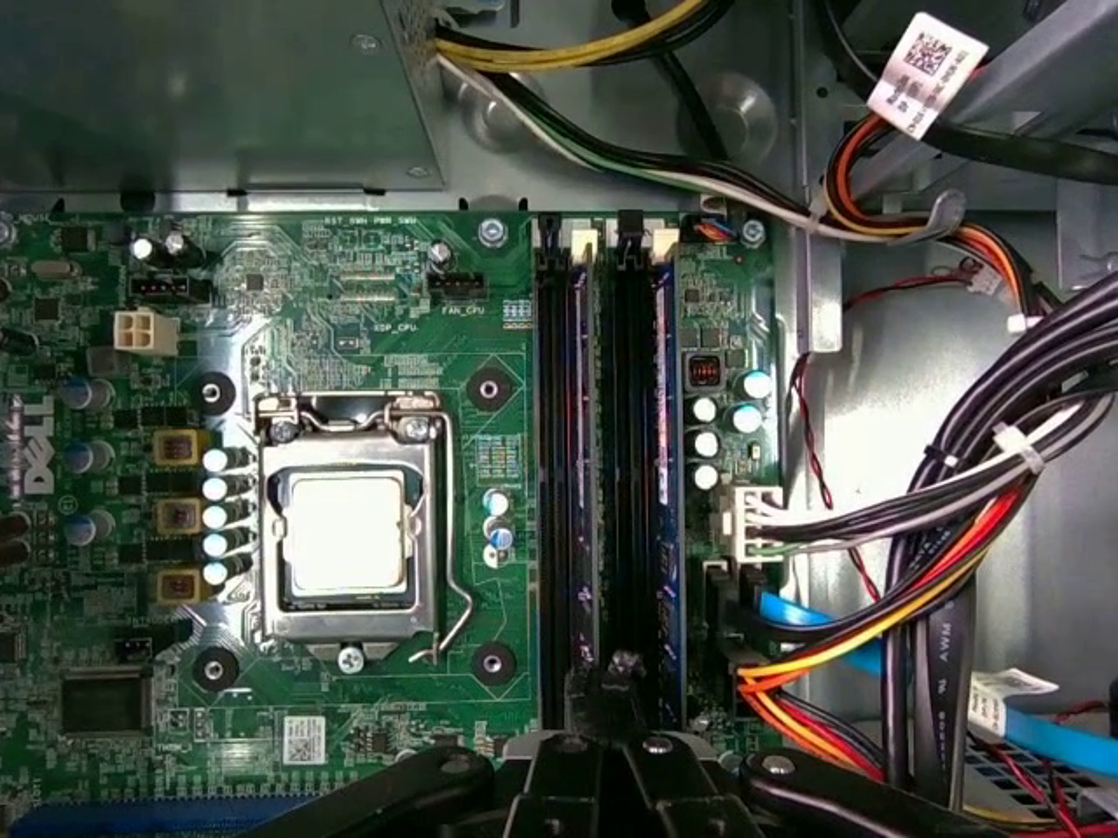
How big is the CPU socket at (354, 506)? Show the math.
Actual span ~ 6.6 cm
Opposite edges: (352, 394), (358, 642)
Span in pixels = sqrt((358 - 352)**2 + (642 - 394)**2) = 248 px
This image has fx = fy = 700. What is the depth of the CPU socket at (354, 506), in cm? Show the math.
Distance from the camera = focal length * actual span / span in pixels = 700 * 6.6 / 248 = 18.6 cm
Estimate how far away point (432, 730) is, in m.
0.188
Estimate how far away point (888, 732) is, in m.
0.146
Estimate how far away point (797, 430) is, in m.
0.203
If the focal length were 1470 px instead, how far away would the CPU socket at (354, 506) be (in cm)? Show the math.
Distance from the camera = focal length * actual span / span in pixels = 1470 * 6.6 / 248 = 39.1 cm
